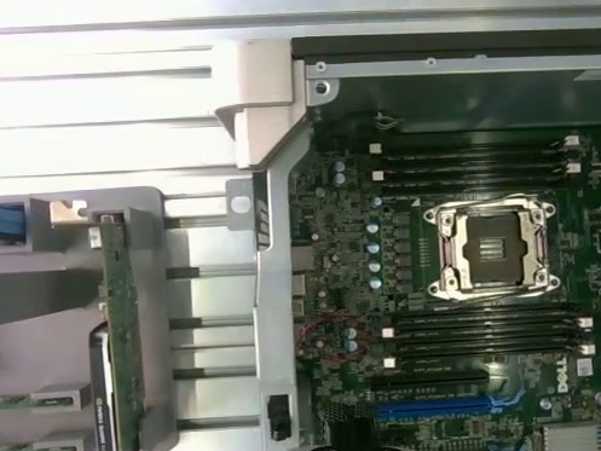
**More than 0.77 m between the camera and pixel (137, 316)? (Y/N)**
N.

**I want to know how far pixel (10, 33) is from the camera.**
Approx. 0.398 m.

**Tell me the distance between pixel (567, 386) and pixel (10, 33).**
Approx. 0.522 m.

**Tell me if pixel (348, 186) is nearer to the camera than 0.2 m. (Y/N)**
N.

